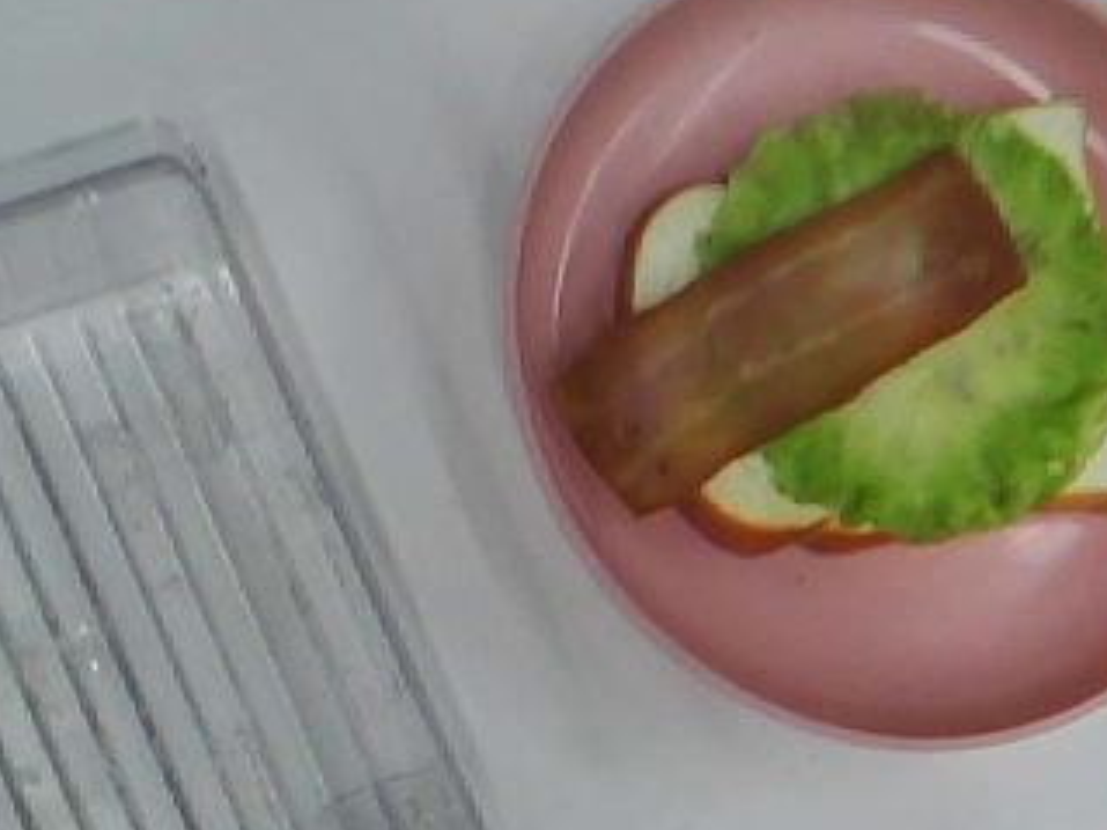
How far into the scene is the bacon strip at (x=779, y=335), counting from the camera? A rough figure will do. Don't use digits.
Forty-two centimetres
Give an estimate of the overall length of the bacon strip at (x=779, y=335). A rough figure will do. Don't use digits.
Twelve centimetres
Please work out how wide the bacon strip at (x=779, y=335) is. A rough figure will do. Don't use digits.
Four centimetres
